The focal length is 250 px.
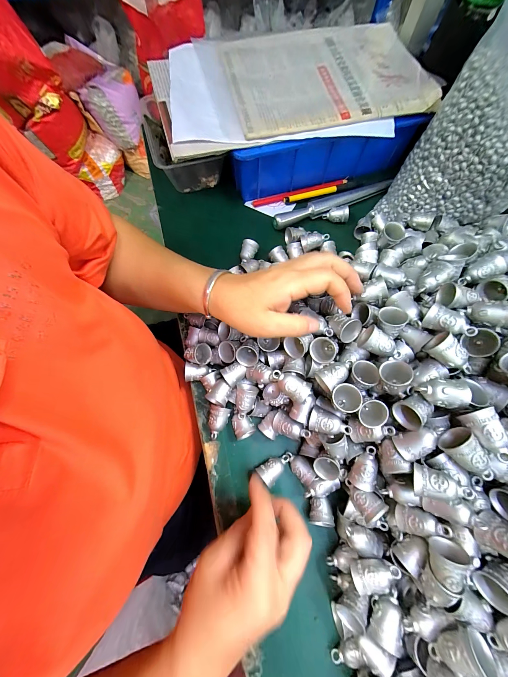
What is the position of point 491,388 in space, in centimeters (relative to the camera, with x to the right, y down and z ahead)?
(19.4, 4.0, 20.3)

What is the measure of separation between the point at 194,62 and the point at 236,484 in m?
0.580

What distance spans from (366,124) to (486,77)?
11.7 cm

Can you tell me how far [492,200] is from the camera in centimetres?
29.8

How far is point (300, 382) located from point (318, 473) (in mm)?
96

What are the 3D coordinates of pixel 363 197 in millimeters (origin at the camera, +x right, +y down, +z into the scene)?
(174, -223, 395)

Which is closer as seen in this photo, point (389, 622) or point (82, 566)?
point (82, 566)

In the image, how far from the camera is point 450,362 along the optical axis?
0.679 feet

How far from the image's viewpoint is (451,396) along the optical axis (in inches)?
7.50

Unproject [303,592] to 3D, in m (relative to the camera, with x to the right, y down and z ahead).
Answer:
(0.049, 0.251, 0.246)

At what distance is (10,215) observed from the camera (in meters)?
0.138

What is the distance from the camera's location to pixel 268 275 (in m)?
0.218

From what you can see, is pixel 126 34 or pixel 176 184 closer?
pixel 176 184

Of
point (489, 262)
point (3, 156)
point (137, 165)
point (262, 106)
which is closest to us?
point (3, 156)

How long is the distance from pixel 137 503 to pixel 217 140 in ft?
1.311

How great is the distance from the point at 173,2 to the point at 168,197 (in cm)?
154.9

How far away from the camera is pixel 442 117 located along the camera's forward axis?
0.293m

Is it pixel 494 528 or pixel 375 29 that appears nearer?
pixel 494 528

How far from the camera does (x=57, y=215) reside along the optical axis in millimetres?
173

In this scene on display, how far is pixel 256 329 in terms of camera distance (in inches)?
8.82

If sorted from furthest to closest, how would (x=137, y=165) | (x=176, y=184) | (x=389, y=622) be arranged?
1. (x=137, y=165)
2. (x=176, y=184)
3. (x=389, y=622)

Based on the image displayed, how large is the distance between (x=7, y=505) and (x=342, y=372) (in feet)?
0.771

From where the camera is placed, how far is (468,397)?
7.61 inches
